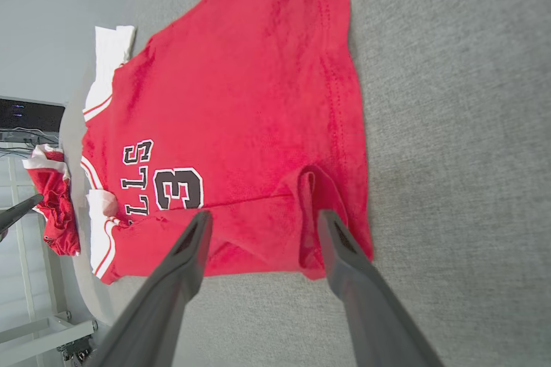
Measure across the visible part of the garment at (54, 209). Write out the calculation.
True size ≈ 23.3 cm
Edge pixels: (40, 145), (65, 254)
Apparent size = √((65 - 40)² + (254 - 145)²) = 112 px
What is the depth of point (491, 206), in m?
0.108
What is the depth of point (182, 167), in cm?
23.7
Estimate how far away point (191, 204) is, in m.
0.231
